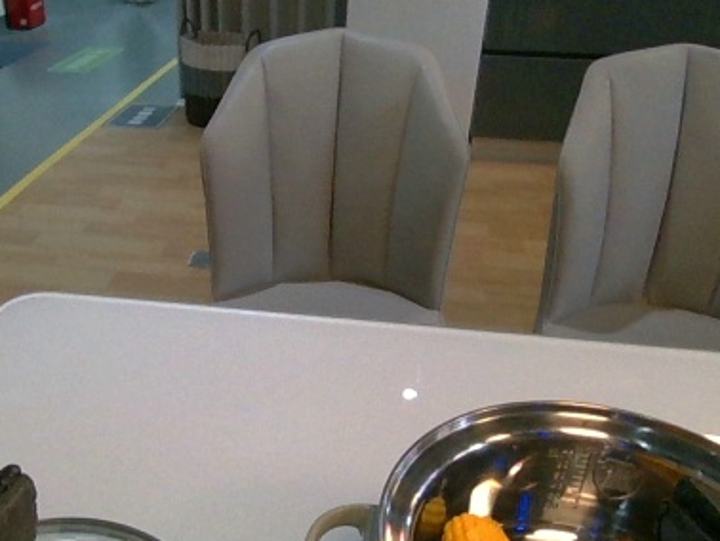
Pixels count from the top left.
the pot located at x=583, y=477 left-right offset from the jaws: Right by 0.175 meters.
forward gap from fingertips along the gripper's pointing direction to the pot located at x=583, y=477: 0.271 meters.
